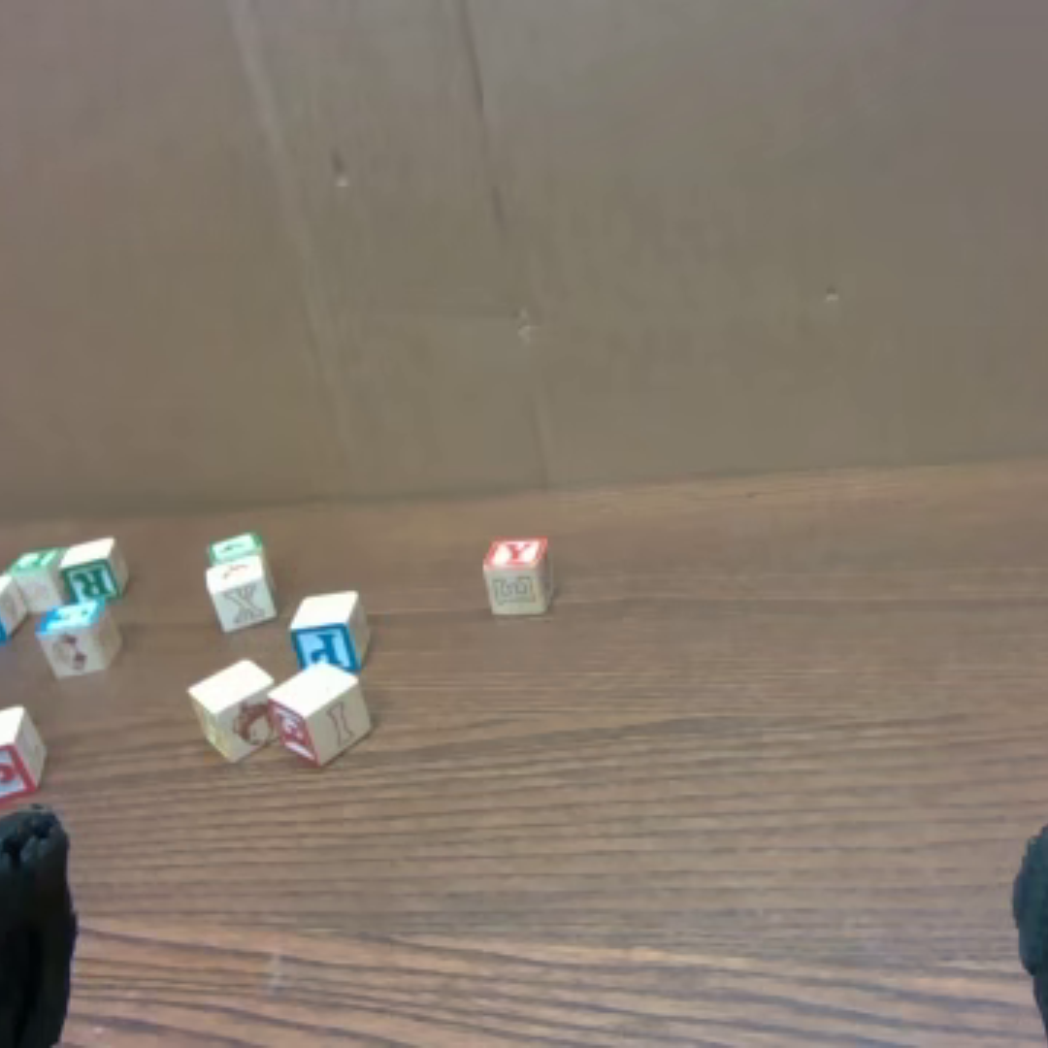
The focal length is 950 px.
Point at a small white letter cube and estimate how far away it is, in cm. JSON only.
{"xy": [231, 697], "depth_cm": 42.5}
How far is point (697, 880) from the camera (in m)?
0.33
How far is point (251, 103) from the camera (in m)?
0.59
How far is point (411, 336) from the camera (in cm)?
63.5
